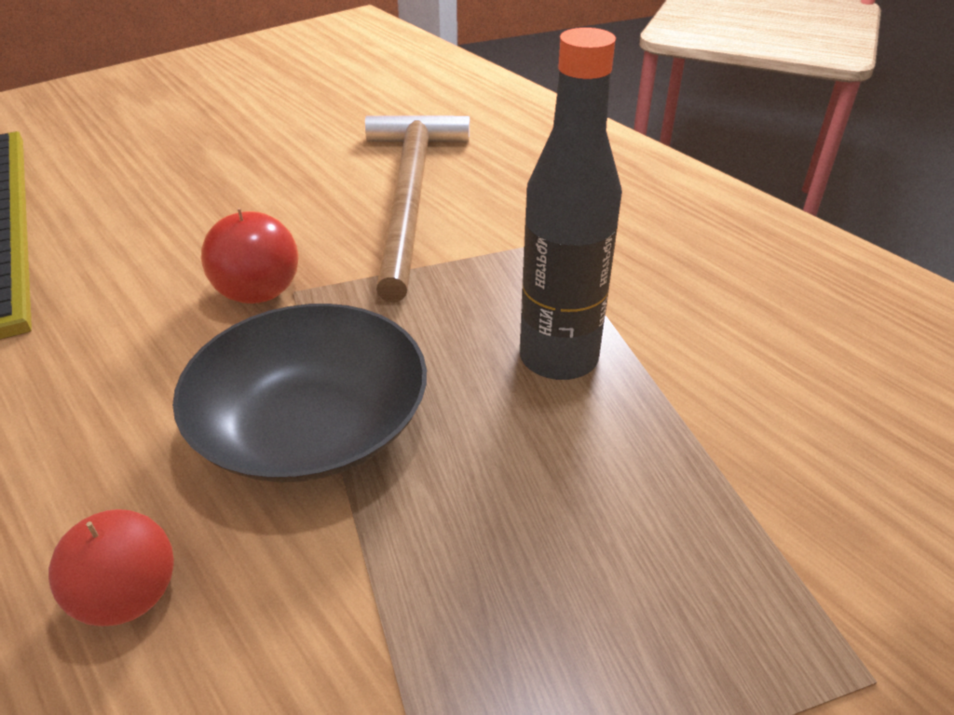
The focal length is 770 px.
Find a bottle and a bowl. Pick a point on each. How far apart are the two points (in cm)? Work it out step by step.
Bottle: at (571, 218), depth: about 46.7 cm
Bowl: at (300, 392), depth: about 54.2 cm
Gap across the image: about 21.1 cm
Depth gap = 54.2 - 46.7 = 7.5 cm
Distance = sqrt(gap across the image^2 + depth gap^2) = sqrt(21.1^2 + 7.5^2) = 22.4 cm
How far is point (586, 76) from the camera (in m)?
0.424
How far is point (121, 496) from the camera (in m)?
0.481
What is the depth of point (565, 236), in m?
0.476
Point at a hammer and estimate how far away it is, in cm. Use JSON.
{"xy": [408, 188], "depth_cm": 71.1}
